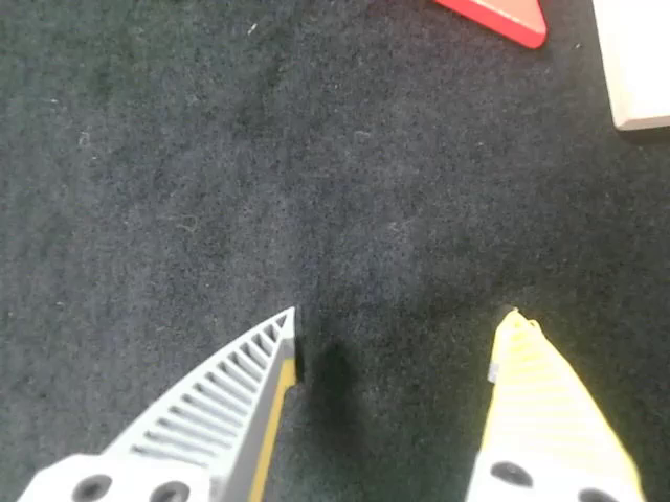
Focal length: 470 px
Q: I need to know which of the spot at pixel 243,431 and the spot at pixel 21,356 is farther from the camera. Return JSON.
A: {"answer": "spot at pixel 21,356"}
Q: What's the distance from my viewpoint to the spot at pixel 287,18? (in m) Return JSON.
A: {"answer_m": 0.151}
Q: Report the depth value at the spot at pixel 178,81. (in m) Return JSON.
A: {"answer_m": 0.152}
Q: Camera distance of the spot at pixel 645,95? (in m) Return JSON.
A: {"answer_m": 0.128}
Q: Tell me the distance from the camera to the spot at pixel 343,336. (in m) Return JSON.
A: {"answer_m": 0.138}
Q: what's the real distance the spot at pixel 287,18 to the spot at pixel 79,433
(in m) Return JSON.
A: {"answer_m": 0.143}
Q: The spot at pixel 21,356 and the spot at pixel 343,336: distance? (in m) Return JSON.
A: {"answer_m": 0.101}
